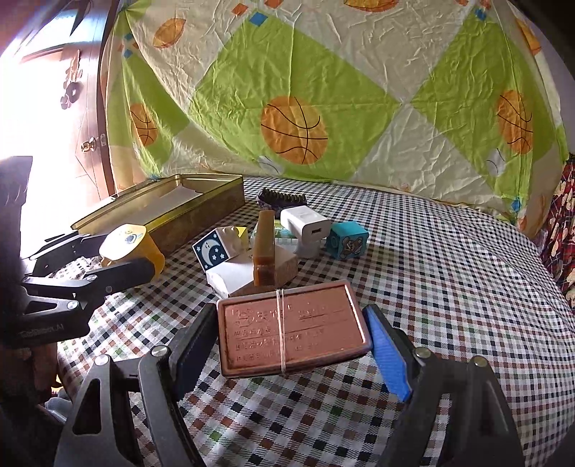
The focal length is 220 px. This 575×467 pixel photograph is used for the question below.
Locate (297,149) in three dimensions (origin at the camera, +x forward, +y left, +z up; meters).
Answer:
(0.456, -0.015, 0.217)

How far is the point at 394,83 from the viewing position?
0.318m

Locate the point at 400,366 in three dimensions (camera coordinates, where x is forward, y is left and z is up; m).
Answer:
(0.067, -0.041, -0.045)

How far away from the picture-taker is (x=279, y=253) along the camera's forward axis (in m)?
0.210

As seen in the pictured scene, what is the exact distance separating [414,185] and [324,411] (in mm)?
466

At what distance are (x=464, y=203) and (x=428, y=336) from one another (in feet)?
1.341

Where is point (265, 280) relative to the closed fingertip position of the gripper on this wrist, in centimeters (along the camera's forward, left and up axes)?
(3.3, 2.0, 1.2)

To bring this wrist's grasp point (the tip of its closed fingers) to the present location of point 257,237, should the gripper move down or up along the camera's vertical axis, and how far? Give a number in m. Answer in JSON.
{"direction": "up", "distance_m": 0.045}

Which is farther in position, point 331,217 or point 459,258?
point 331,217

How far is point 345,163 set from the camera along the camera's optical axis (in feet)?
1.456

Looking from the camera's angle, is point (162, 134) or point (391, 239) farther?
point (162, 134)

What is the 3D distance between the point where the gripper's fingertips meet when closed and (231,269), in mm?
79

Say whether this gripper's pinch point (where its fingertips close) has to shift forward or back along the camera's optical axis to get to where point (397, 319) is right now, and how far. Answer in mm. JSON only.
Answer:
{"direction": "forward", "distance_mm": 38}

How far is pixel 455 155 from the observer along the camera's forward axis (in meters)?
0.344

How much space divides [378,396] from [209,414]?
0.353 feet

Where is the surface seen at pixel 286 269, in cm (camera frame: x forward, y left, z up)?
(20.4, 0.3, -2.1)

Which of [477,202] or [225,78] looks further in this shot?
[225,78]

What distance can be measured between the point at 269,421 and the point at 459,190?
1.743ft

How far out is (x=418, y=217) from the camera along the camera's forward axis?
348 millimetres

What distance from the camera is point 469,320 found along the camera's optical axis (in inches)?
6.02

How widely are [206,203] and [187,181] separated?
0.676 feet

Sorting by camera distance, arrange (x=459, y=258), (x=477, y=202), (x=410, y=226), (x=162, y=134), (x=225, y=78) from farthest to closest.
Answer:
(x=162, y=134)
(x=225, y=78)
(x=477, y=202)
(x=410, y=226)
(x=459, y=258)

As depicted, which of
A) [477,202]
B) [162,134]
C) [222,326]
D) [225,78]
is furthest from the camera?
[162,134]

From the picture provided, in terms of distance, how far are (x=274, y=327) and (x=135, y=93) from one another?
0.827 meters

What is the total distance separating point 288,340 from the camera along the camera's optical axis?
96mm

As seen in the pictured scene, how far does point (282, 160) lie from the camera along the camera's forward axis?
1.588 feet

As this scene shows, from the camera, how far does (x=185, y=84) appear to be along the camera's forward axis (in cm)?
42.4
